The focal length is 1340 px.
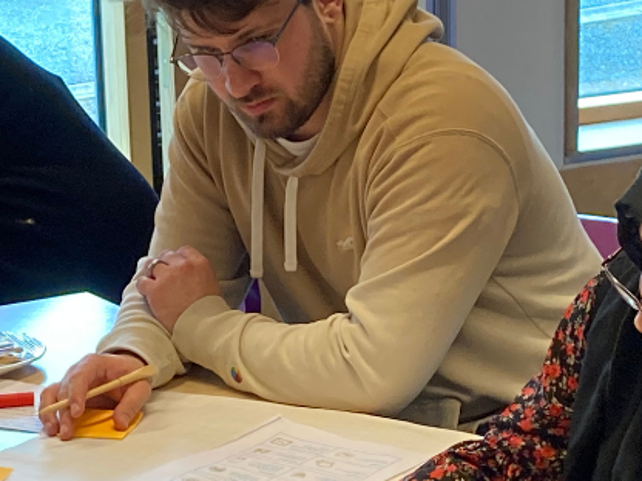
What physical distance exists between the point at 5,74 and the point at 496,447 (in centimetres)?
136

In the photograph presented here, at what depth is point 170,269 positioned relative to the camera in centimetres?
165

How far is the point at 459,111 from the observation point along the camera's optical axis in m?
1.49

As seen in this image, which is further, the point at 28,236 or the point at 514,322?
the point at 28,236

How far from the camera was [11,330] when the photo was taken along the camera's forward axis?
5.69 ft

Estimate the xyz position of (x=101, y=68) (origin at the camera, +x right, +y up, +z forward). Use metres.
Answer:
(-0.66, 0.51, 3.99)

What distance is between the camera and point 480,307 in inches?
62.2

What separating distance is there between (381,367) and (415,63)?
36cm

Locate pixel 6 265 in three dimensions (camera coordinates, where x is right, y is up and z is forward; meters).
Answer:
(-0.55, -0.04, 2.35)

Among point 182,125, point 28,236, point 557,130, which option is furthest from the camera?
point 557,130

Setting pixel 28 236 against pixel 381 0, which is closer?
pixel 381 0

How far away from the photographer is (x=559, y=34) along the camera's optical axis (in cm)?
416

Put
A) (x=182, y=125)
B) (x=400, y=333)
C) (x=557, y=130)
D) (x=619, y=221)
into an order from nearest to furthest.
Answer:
(x=619, y=221)
(x=400, y=333)
(x=182, y=125)
(x=557, y=130)

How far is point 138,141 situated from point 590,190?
1.51 m

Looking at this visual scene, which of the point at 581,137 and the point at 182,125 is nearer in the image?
the point at 182,125

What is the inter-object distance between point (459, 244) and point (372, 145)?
0.17m

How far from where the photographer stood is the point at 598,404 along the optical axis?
1.23 m

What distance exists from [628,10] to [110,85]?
70.0 inches

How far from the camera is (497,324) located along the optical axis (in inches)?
62.1

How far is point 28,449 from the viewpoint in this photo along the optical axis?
1348 millimetres

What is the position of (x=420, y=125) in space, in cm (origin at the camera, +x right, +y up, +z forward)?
(11, 13, 149)

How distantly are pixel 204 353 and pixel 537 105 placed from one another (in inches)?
111

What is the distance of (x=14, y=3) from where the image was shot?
3.83 meters
